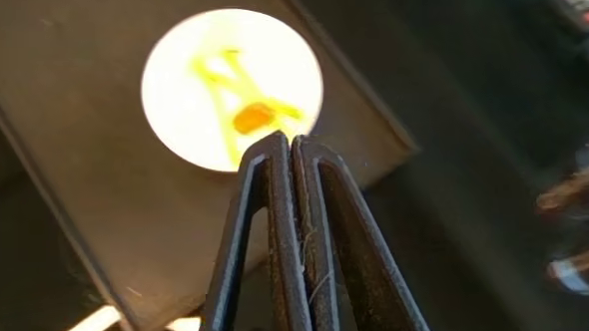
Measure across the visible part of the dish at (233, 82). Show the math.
Real span ≈ 12.2 cm
Opposite edges: (151, 128), (305, 42)
Apparent span = sqrt((305 - 151)^2 + (128 - 42)^2) = 176 px
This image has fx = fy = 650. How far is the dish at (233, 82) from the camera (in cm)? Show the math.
Depth = focal length * real span / apparent span = 650 * 12.2 / 176 = 45.1 cm
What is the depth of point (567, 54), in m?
0.49
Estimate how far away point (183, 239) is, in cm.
45.3
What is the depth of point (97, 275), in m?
0.45
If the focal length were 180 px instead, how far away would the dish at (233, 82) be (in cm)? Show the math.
Depth = focal length * real span / apparent span = 180 * 12.2 / 176 = 12.5 cm
